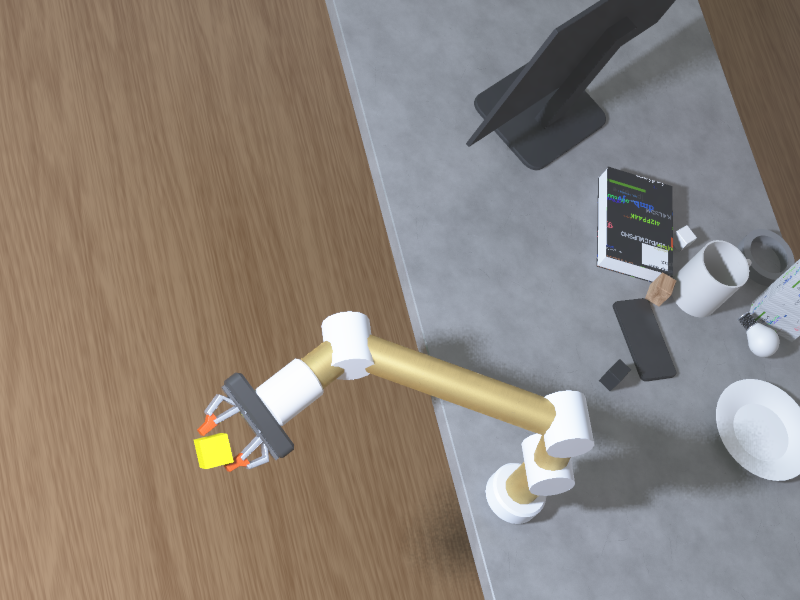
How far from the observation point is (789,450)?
3424 millimetres

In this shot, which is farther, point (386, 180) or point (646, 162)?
point (646, 162)

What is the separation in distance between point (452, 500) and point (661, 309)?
70.4 cm

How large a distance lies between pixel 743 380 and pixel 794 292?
172 millimetres

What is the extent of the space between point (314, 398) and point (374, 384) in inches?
44.45

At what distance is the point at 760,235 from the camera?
3.610 m

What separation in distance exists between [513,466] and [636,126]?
793 millimetres

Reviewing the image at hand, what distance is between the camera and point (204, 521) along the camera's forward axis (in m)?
3.730

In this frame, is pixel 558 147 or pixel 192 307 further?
pixel 192 307

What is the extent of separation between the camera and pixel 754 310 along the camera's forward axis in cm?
352.4

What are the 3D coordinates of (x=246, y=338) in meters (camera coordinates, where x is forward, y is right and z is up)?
(3.953, -0.297, -0.074)

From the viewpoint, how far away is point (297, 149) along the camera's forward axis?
4.222 metres

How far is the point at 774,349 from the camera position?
3473mm

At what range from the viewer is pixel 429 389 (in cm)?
291.5

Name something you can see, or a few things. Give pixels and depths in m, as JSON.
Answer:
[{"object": "cube", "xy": [213, 450], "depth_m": 2.845}, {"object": "phone", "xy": [644, 339], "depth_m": 3.413}]

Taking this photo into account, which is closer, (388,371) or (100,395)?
(388,371)

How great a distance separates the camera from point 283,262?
4073 millimetres

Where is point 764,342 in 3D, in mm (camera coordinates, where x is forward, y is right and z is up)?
(3464, 617, -72)
